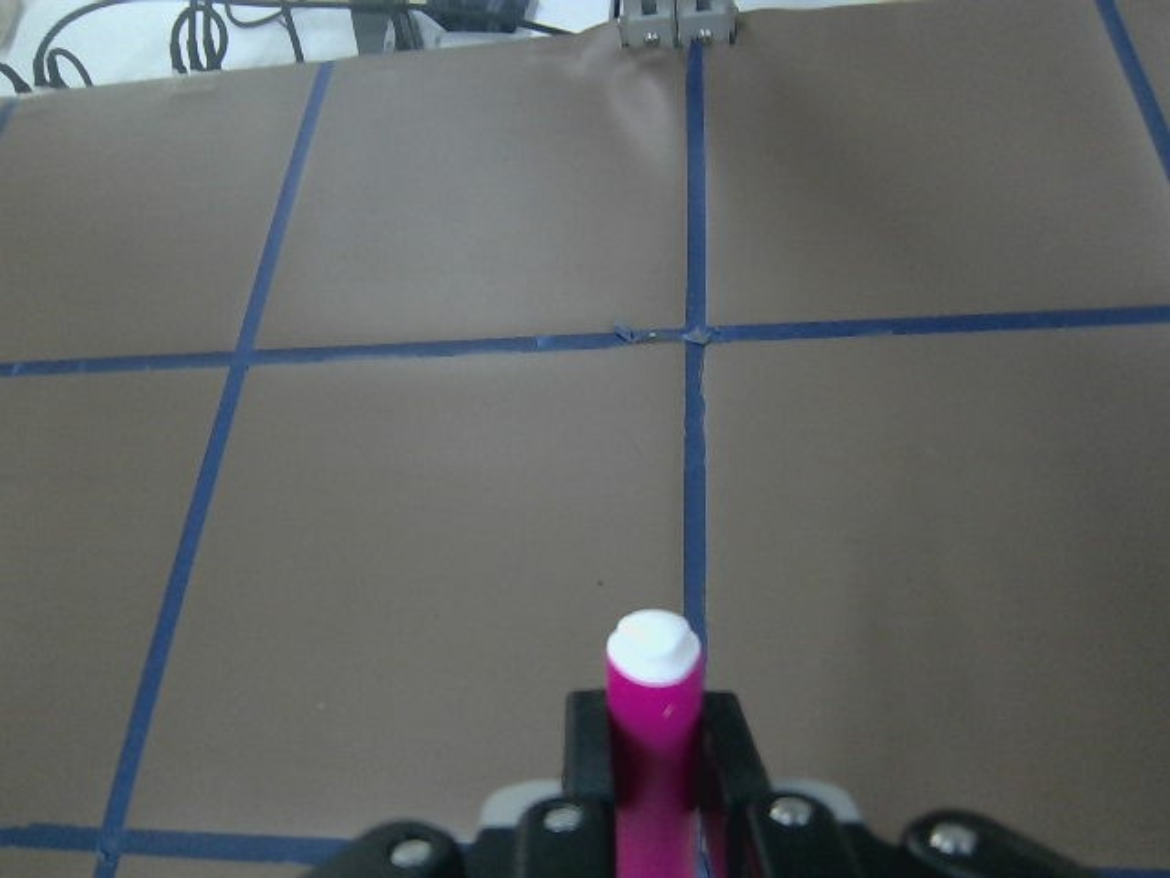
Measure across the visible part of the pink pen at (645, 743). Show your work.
Real size ≈ 1.4 cm
Edge pixels: (613, 743), (697, 743)
Apparent size = 697 - 613 = 84 px
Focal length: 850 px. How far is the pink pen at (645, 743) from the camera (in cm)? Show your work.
Depth = focal length · real size / apparent size = 850 · 1.4 / 84 = 14.2 cm
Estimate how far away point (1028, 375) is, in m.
0.39
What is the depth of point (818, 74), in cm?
49.7
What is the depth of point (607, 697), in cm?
14.5
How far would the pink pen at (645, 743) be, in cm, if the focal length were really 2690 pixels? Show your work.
Depth = focal length · real size / apparent size = 2690 · 1.4 / 84 = 44.8 cm
